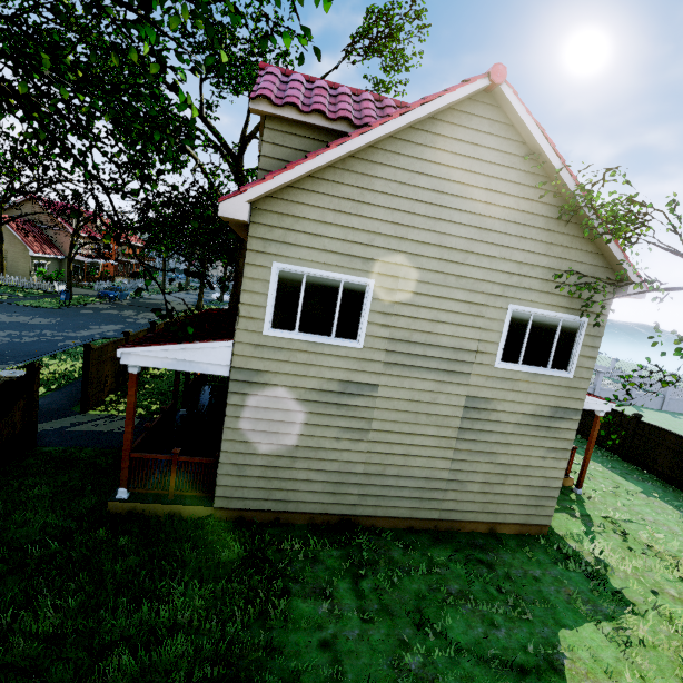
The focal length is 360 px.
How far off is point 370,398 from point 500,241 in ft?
13.8

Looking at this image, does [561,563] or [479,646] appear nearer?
[479,646]

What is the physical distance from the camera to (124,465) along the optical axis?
7.05 meters

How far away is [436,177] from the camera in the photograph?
689cm

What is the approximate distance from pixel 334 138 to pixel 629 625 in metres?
10.6

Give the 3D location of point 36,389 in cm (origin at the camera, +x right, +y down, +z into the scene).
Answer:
(-752, 119, 877)

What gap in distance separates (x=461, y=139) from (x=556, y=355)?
16.7 feet

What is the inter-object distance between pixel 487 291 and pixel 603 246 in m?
2.68

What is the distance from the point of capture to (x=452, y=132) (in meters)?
6.78

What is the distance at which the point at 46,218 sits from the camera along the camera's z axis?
41.1 meters

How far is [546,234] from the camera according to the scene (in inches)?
293

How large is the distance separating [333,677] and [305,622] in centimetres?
80

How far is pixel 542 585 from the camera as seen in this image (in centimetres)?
718

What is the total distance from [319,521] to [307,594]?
1.81 meters

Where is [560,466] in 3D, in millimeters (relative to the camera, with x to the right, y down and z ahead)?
(5236, 2995, 8553)

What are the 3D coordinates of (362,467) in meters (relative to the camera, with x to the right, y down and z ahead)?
(0.44, 2.73, 7.73)

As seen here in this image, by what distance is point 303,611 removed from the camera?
18.8 feet

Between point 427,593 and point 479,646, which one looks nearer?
point 479,646

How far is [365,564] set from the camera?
6.90 meters

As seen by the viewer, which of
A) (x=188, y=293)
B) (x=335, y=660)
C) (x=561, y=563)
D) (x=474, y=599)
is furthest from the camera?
(x=188, y=293)

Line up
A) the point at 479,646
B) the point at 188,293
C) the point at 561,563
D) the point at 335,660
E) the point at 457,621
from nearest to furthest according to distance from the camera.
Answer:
the point at 335,660, the point at 479,646, the point at 457,621, the point at 561,563, the point at 188,293

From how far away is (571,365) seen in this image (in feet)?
26.7

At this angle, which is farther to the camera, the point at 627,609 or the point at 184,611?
the point at 627,609
